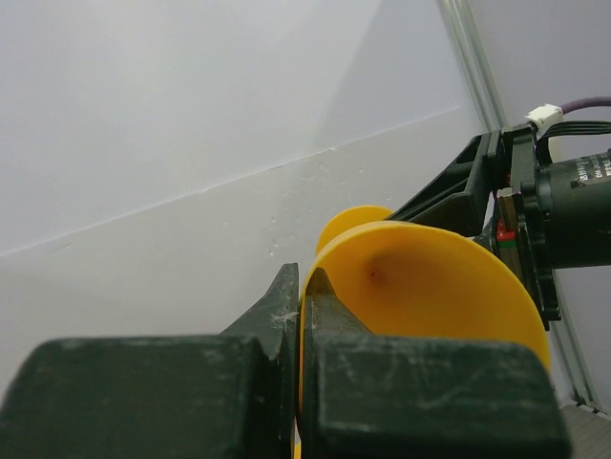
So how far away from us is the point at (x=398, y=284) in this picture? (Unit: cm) 14.0 cm
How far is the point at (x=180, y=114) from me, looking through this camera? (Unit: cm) 54.2 cm
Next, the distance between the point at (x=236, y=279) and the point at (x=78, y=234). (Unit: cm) 22.0 cm
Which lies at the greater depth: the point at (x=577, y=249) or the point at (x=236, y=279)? the point at (x=236, y=279)
